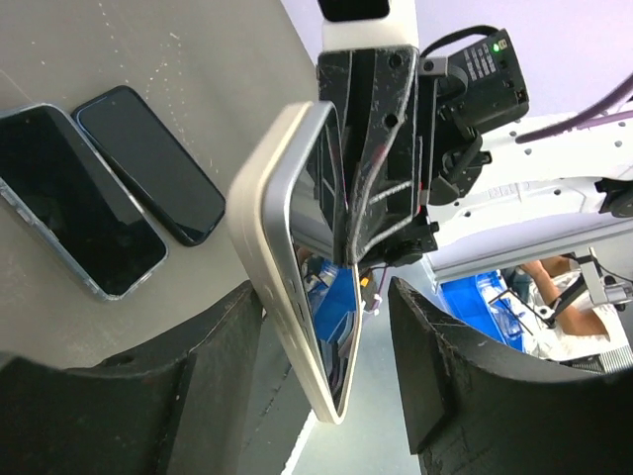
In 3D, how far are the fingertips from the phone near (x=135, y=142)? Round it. approx 27 centimetres
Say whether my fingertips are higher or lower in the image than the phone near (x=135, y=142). lower
